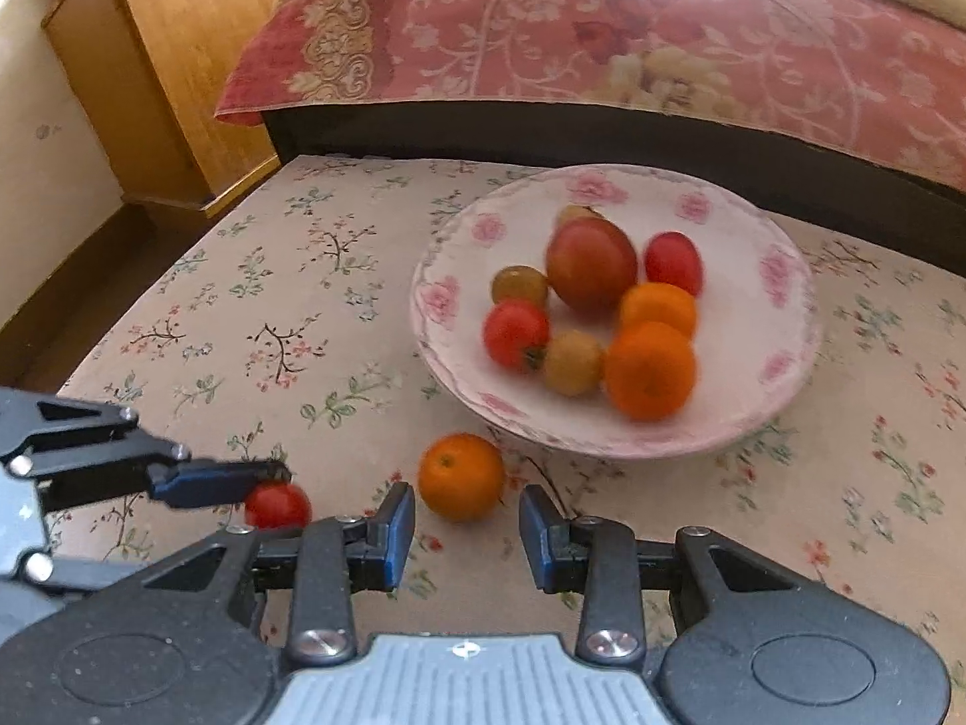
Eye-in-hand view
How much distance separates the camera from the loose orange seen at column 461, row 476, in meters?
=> 0.164 m
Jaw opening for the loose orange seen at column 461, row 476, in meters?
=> 0.031 m
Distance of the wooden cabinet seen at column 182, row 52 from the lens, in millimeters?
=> 541 mm
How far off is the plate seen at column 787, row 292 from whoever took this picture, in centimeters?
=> 18.1 cm
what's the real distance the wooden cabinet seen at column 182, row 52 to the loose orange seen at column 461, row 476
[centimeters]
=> 78.2 cm
